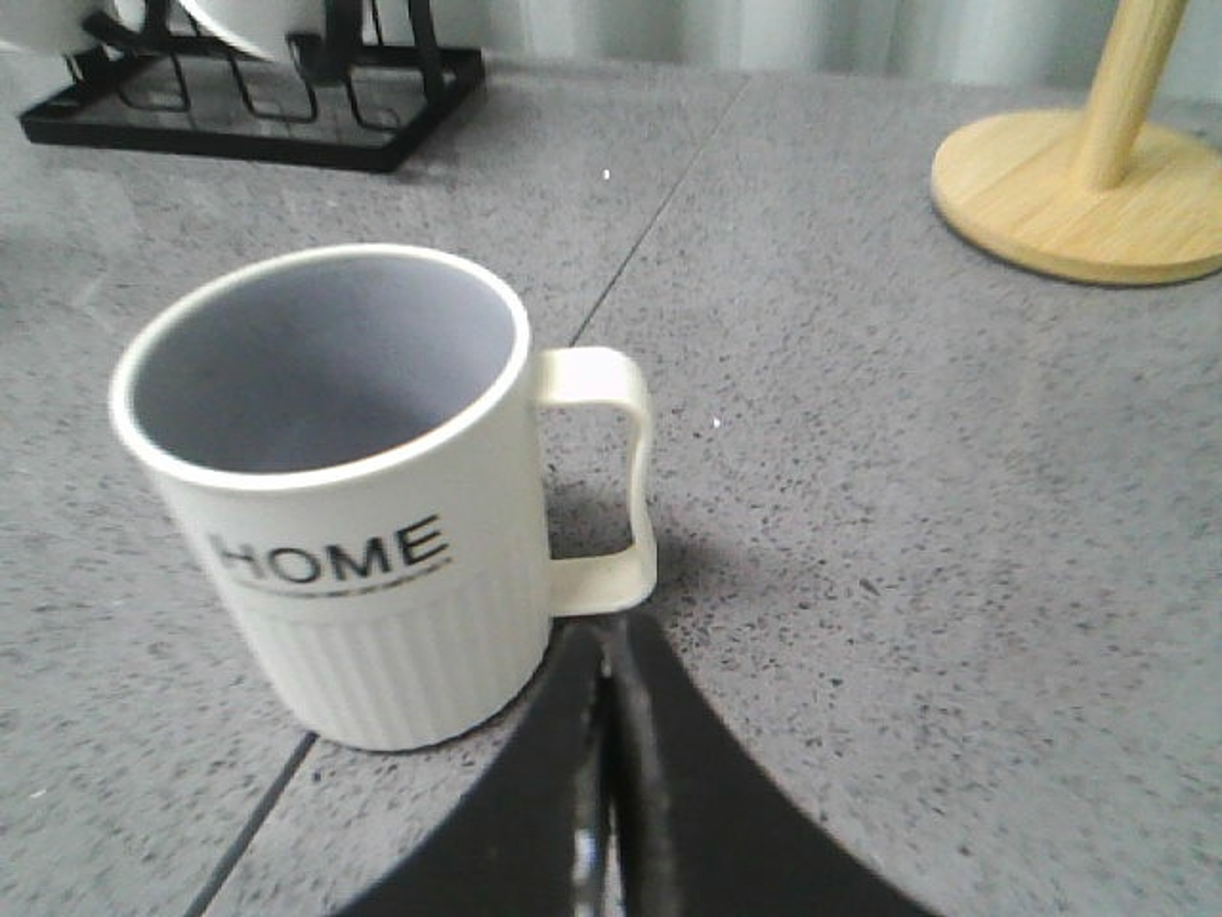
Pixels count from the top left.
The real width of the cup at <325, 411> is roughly 9.2 cm.
